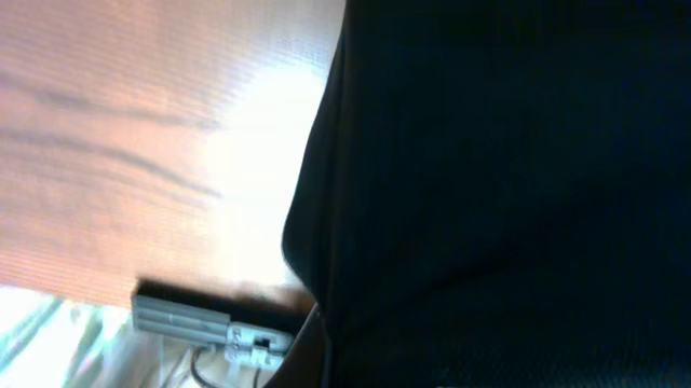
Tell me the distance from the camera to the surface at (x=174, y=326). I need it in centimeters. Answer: About 38.2 centimetres.
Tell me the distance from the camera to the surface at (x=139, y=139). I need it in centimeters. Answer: About 28.3 centimetres.
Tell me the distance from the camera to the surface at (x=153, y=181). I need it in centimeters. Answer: About 30.5 centimetres.
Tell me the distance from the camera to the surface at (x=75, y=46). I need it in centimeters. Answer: About 24.6 centimetres.
